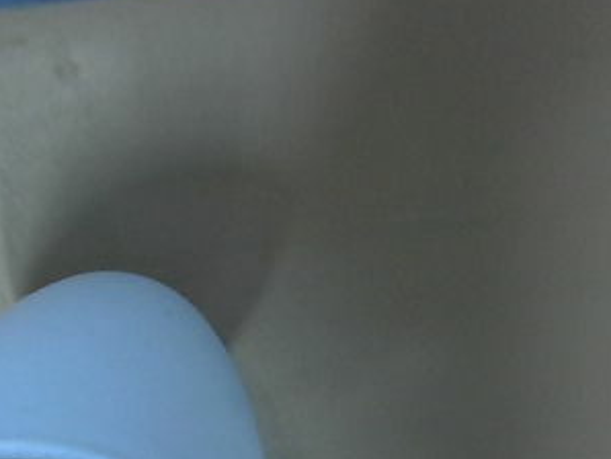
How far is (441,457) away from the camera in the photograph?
0.884 ft

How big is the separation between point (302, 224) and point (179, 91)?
0.046 metres

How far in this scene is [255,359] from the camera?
0.257 meters

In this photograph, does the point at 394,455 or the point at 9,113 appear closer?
the point at 9,113

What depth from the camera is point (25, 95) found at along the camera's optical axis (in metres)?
0.231

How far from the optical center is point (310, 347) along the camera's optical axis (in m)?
0.256

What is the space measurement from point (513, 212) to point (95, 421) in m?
0.148

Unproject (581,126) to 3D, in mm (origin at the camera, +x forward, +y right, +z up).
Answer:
(246, 68, 25)

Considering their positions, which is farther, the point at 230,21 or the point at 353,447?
the point at 353,447

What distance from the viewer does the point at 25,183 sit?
0.778 ft

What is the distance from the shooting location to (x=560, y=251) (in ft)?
0.835

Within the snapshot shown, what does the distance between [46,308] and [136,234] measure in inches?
2.33

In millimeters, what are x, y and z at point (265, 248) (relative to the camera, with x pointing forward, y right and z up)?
(248, -11, -5)

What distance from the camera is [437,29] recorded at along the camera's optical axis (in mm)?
236

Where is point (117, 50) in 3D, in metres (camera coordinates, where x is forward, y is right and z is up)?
(0.230, -0.046, 0.044)

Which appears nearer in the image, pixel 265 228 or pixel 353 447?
pixel 265 228

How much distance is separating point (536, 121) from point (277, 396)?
9.8 centimetres

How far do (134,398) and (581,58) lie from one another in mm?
150

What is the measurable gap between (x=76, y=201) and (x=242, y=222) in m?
0.043

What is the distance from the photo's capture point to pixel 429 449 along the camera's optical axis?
0.881 ft

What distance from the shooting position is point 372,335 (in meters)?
0.257
